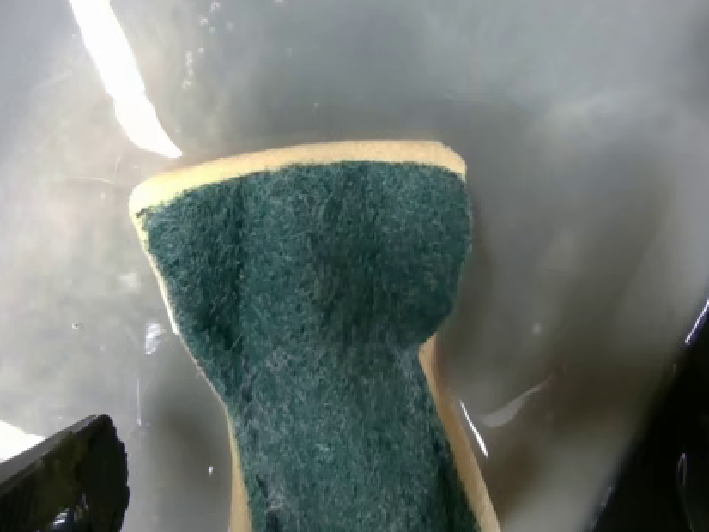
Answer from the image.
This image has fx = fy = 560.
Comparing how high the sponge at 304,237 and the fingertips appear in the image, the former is higher.
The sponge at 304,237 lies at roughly 8.7 centimeters from the camera.
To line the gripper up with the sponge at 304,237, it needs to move 1.4 centimeters left.
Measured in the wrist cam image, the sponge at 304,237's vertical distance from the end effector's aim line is 3.5 centimeters up.
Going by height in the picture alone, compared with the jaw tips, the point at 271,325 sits higher.
